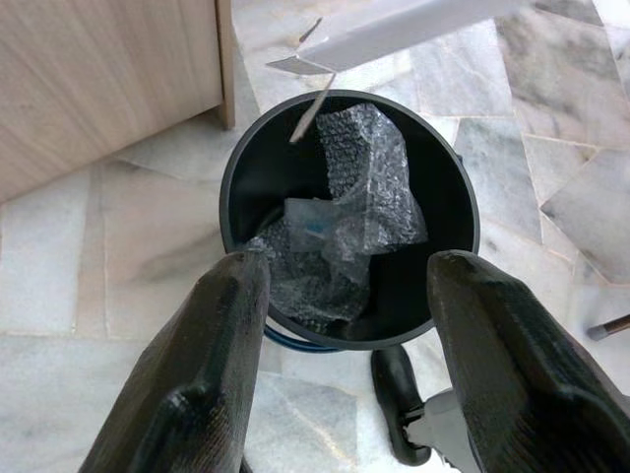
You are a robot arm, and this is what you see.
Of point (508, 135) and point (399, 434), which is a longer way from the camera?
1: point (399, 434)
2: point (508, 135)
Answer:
2: point (508, 135)
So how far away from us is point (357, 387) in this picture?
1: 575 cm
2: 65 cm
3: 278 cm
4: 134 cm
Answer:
2: 65 cm
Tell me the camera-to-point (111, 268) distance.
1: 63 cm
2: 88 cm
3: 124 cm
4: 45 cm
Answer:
1: 63 cm
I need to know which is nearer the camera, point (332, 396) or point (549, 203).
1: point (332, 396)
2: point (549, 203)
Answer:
1: point (332, 396)
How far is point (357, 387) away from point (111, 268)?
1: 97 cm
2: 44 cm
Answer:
2: 44 cm
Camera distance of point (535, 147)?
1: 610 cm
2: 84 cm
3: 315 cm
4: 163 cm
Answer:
2: 84 cm
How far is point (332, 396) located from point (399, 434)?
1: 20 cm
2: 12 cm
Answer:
2: 12 cm
